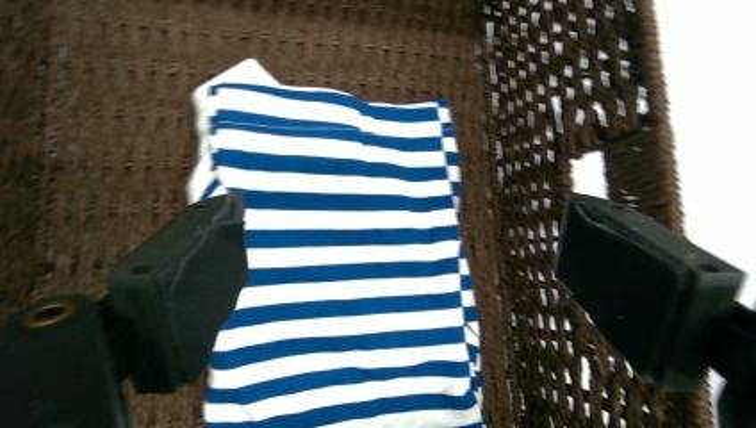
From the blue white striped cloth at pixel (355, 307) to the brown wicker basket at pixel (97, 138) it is 16 centimeters.
